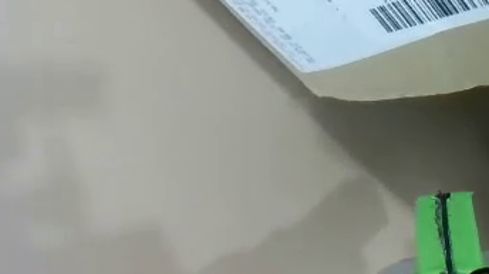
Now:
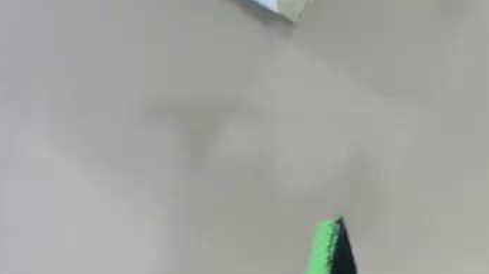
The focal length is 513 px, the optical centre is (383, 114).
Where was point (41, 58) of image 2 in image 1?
out of view
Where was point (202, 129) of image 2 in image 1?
out of view
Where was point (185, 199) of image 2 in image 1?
out of view
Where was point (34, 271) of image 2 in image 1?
out of view
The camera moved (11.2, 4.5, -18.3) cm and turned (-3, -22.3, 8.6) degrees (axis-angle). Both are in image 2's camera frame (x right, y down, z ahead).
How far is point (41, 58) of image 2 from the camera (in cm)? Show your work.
Match in image 1: out of view, so can't triangulate
Estimated depth ≈ 30.7 cm
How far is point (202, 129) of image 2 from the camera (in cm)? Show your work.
Match in image 1: out of view, so can't triangulate
Estimated depth ≈ 33.7 cm
